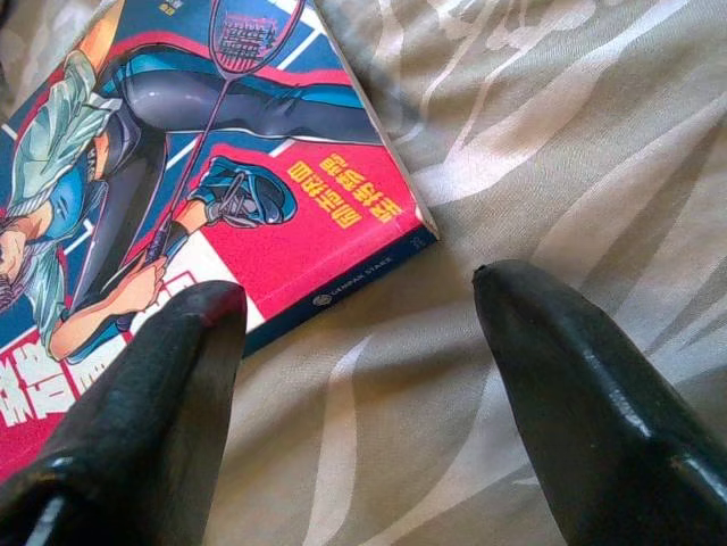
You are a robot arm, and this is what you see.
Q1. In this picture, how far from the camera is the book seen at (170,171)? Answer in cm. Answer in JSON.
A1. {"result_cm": 14.7}

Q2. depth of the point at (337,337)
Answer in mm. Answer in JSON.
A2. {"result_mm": 117}

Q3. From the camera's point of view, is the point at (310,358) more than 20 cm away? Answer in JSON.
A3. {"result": false}

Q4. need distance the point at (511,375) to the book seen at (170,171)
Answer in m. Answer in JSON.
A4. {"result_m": 0.119}

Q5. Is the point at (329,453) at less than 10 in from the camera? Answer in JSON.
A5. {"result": true}

